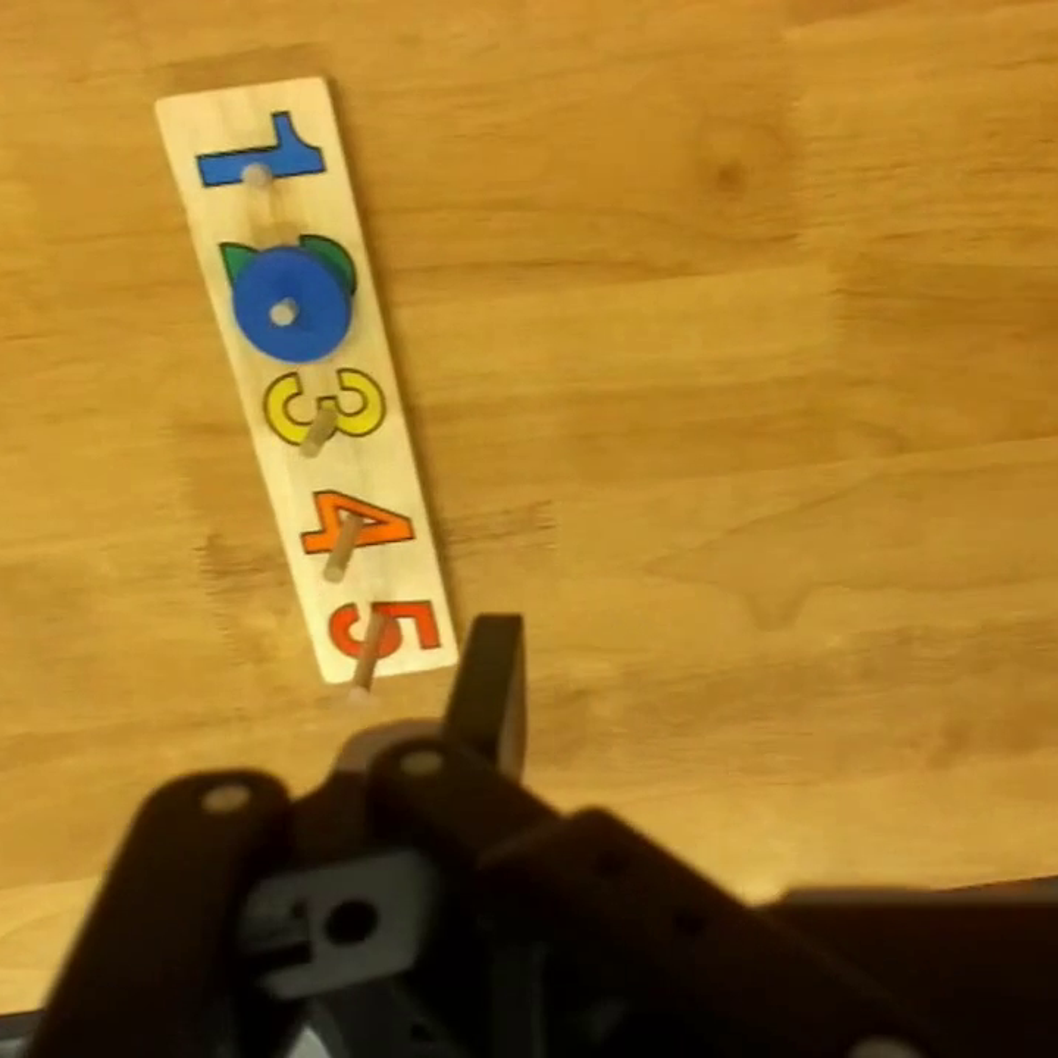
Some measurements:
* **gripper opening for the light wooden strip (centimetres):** 5.6
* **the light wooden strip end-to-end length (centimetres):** 21.8
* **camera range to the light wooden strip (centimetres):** 39.2
